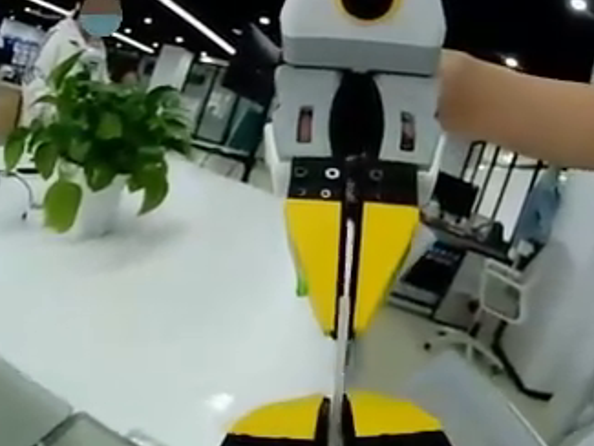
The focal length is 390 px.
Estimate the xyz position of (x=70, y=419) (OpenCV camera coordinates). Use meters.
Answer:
(-0.168, 0.140, 0.218)

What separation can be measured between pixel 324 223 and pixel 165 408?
297mm

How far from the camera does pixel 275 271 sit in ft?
2.660

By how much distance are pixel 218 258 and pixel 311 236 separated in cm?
67.2

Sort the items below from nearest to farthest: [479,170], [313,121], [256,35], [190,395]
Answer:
[313,121] → [190,395] → [256,35] → [479,170]

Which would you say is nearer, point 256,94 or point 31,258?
point 31,258

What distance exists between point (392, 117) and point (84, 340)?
392 millimetres

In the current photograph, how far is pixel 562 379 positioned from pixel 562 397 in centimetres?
11.8

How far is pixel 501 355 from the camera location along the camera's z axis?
8.307ft

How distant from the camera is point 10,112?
3.470 m

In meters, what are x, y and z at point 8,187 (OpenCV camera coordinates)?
(-0.659, -0.079, 0.692)

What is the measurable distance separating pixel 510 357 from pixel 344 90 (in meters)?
2.887

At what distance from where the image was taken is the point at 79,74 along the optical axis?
58.5cm

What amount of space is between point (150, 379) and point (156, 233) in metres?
0.471

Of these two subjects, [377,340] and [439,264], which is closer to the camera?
[377,340]

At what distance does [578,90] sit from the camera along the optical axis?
268mm

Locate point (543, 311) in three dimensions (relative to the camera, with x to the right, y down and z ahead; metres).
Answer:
(1.659, 0.609, 2.176)

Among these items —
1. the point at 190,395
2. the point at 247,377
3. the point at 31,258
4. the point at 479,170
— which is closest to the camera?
the point at 190,395

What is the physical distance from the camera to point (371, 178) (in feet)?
0.463

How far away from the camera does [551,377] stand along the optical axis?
1859 mm

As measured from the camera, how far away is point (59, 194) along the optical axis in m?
0.543

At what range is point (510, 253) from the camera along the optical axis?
8.723 feet
